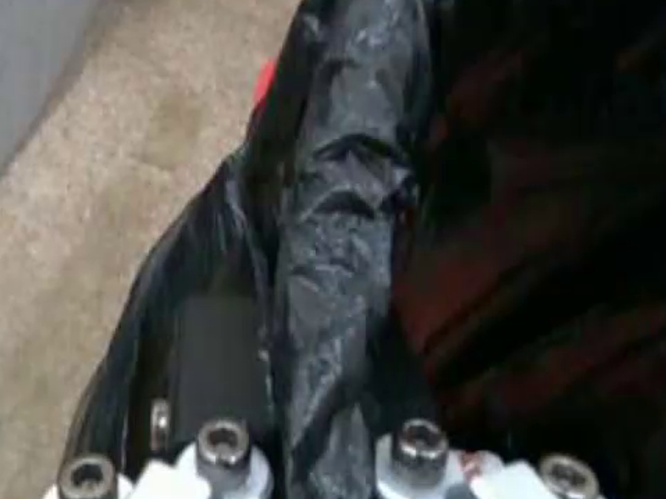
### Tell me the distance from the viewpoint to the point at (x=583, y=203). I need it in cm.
approx. 22.7 centimetres

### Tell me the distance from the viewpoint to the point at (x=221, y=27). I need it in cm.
approx. 71.9 centimetres

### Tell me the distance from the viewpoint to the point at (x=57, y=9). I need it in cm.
approx. 53.4 centimetres

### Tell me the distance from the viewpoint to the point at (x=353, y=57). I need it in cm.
approx. 12.5 centimetres

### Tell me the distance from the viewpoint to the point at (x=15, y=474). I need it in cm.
approx. 42.2 centimetres

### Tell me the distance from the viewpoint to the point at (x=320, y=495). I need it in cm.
approx. 9.4 centimetres

